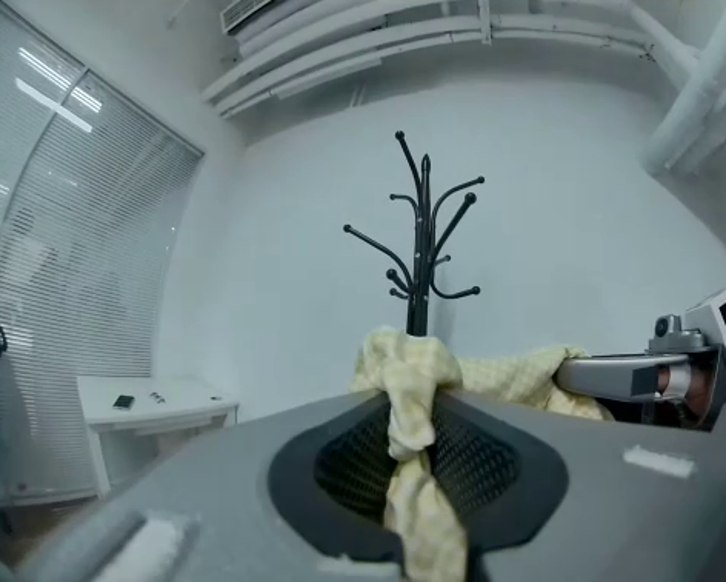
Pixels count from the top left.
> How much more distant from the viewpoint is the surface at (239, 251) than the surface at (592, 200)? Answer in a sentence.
Relative to the camera, the surface at (239, 251) is deeper than the surface at (592, 200) by 0.860 m.
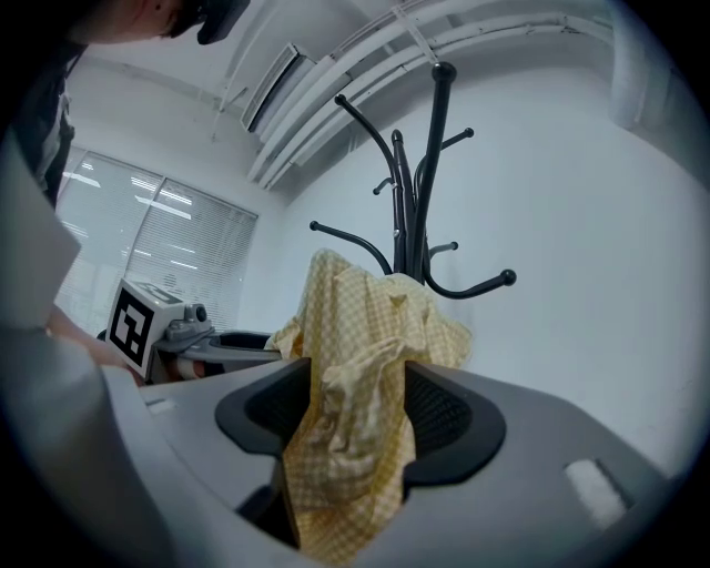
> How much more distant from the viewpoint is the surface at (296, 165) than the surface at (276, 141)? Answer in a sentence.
Relative to the camera, the surface at (296, 165) is deeper than the surface at (276, 141) by 0.630 m.
